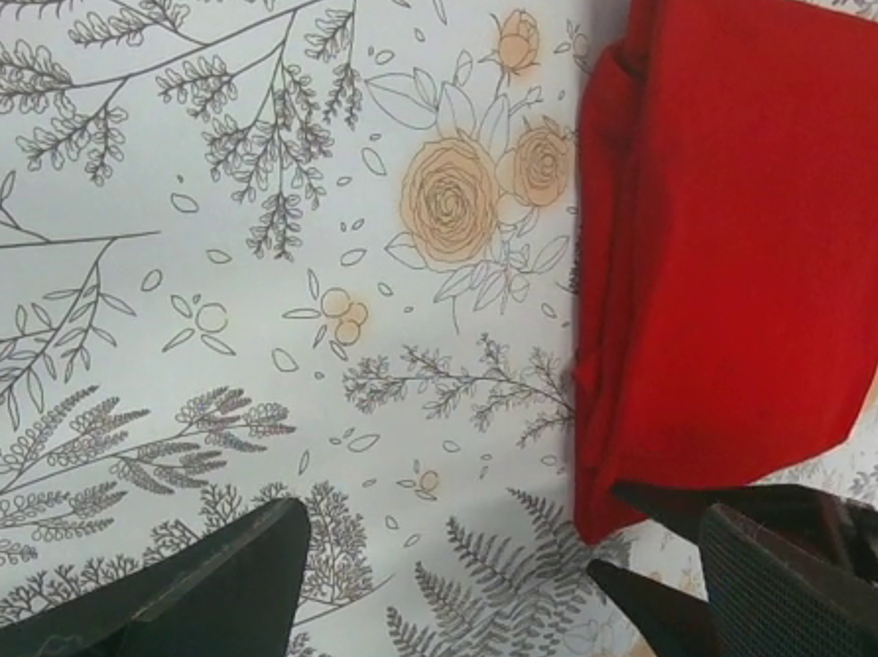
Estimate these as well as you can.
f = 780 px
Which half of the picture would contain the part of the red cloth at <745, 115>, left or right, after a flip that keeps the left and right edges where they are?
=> Right.
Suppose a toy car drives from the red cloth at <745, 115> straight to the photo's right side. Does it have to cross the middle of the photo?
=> No.
